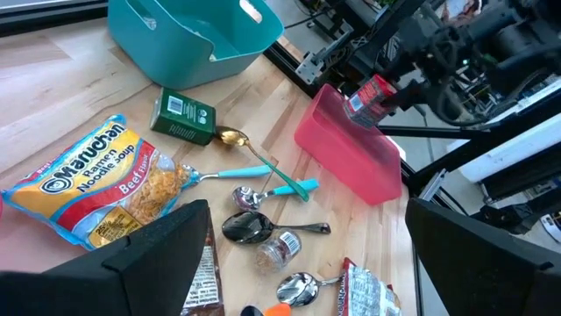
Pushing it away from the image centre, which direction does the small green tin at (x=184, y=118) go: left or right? left
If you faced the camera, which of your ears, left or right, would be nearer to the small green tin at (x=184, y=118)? right
